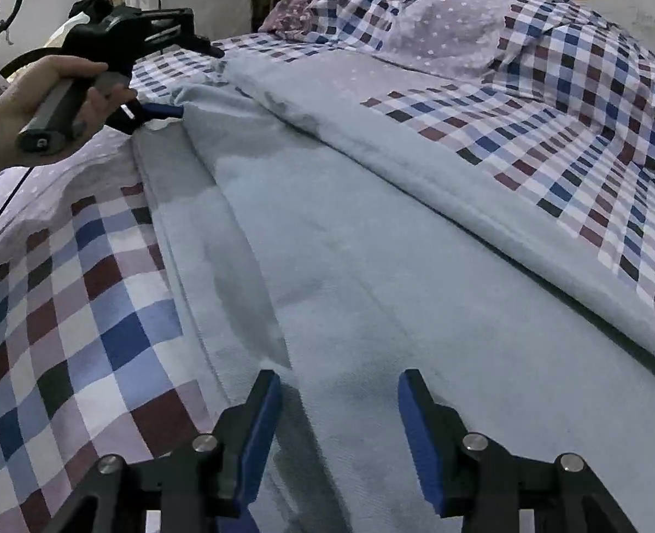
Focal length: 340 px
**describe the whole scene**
A soft, pale grey-blue cloth item is spread out with some folds over rumpled checked bedding. A hand at the upper left holds a black gripper device whose tip is at the cloth's edge. Two black and blue jaws of the camera's own gripper reach in from the bottom.

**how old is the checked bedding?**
Can't tell from a photo.

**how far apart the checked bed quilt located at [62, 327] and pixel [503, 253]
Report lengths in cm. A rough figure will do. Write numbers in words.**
Twenty-eight centimetres.

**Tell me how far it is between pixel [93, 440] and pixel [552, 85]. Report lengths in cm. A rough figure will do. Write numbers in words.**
Seventy centimetres.

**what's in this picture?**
A pale grey-blue piece of fabric, maybe a garment, lies on checked bedding, with gripper jaws at the bottom edge and a hand holding another gripper tool at the upper left.

